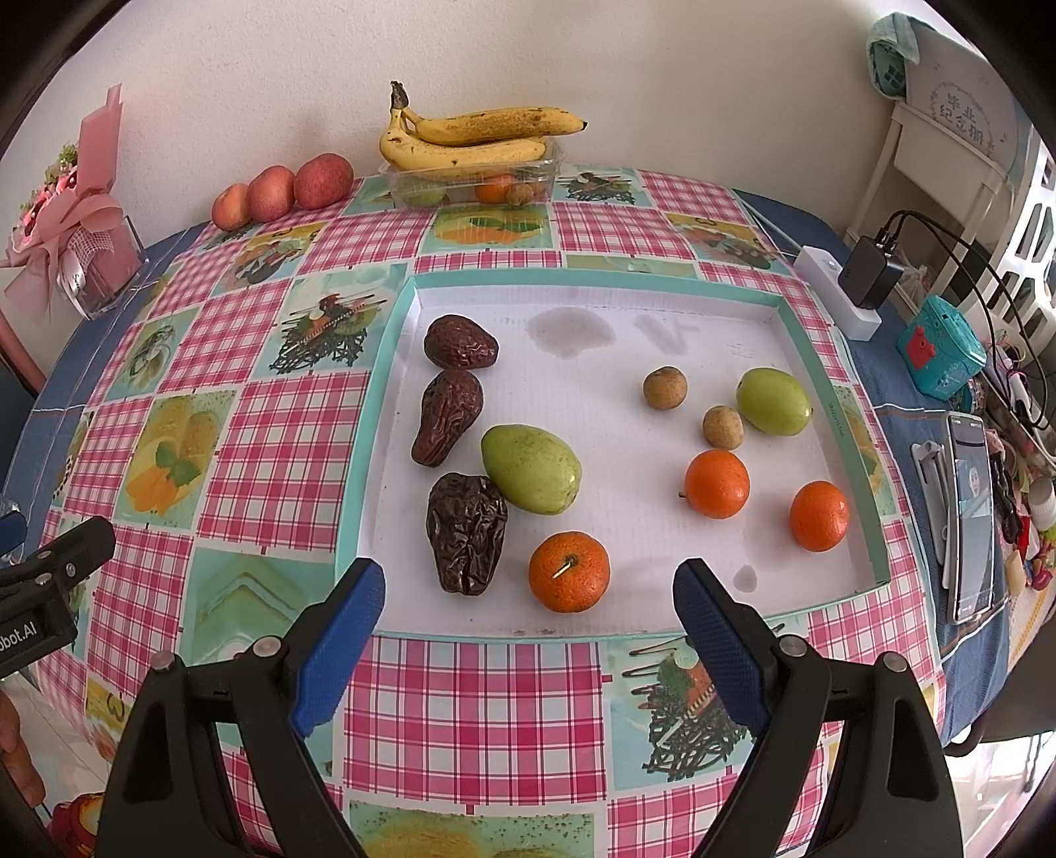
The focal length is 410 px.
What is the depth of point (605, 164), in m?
0.424
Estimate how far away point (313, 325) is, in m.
0.274
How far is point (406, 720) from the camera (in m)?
0.149
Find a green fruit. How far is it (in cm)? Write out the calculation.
Location: (536, 472)
Edge pixels: (481, 446), (577, 489)
Size in the image = √((577 - 481)² + (489 - 446)²) = 105 px
True size ≈ 4.9 cm
Depth = focal length × true size / size in the image = 410 × 4.9 / 105 = 19.1 cm
